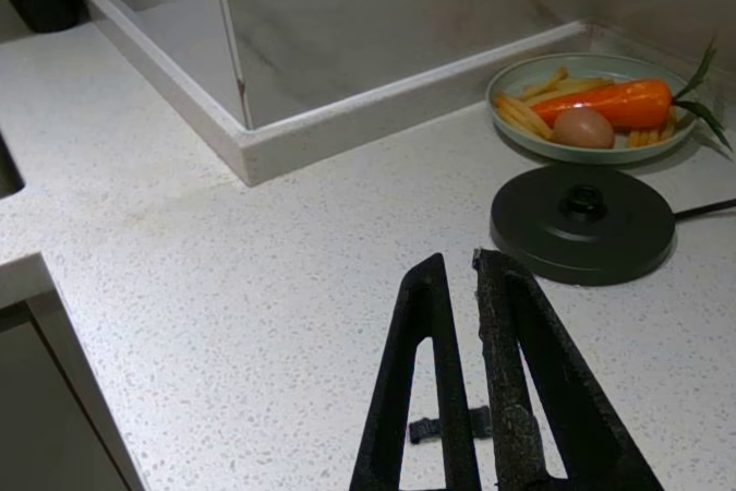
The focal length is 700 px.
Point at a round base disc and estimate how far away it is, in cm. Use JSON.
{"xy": [581, 218], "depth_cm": 54.4}
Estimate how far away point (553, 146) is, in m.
0.616
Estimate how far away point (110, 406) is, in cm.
44.9
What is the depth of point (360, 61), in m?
0.643
